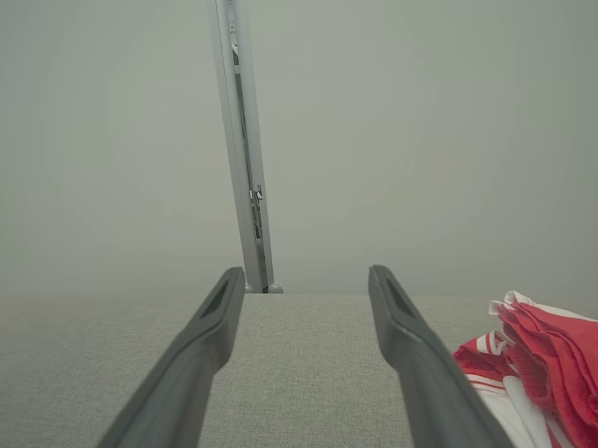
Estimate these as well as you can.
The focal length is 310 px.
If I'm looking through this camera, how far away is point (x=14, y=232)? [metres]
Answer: 0.841
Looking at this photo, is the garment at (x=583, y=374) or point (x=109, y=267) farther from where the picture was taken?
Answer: point (x=109, y=267)
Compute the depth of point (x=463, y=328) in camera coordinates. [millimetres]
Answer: 355
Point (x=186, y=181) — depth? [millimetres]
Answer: 701
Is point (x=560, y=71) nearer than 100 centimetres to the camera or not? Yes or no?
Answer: Yes
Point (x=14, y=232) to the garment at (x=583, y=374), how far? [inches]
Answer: 47.0
